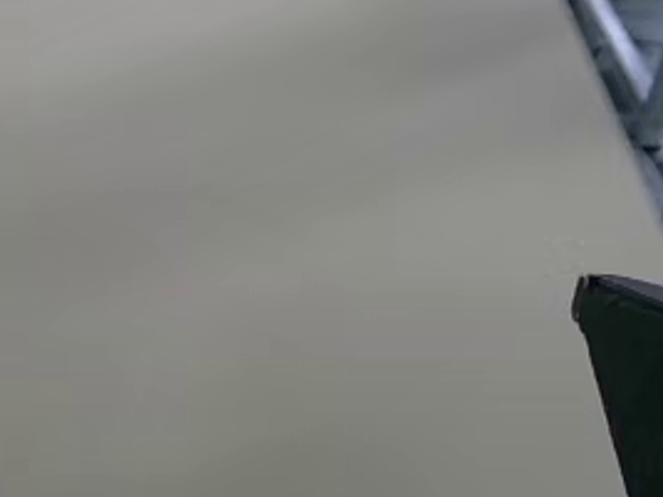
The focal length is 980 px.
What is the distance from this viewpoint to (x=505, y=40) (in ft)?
1.150

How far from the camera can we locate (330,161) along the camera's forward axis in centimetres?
27.3

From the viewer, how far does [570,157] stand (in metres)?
0.289

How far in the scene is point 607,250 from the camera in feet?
0.828

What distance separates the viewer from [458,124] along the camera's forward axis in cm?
29.8
